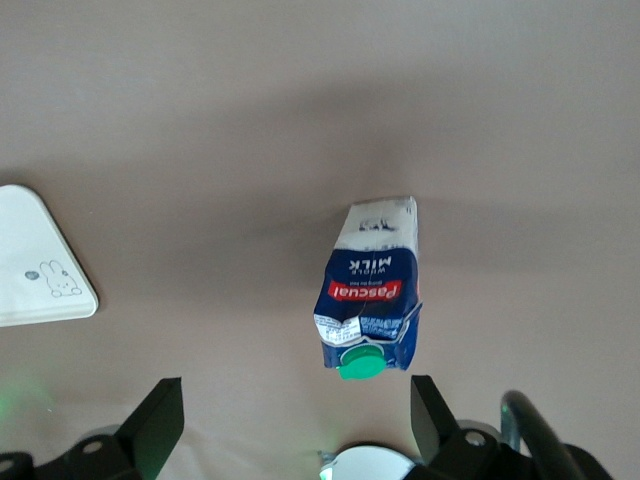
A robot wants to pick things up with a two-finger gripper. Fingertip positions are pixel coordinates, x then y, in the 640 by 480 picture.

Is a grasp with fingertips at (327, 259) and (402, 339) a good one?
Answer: No

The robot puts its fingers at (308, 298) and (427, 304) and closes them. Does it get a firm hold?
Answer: Yes

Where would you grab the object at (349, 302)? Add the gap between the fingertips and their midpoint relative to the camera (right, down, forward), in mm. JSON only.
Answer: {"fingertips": [[315, 334], [427, 332]], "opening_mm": 88, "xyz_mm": [37, 72, 302]}

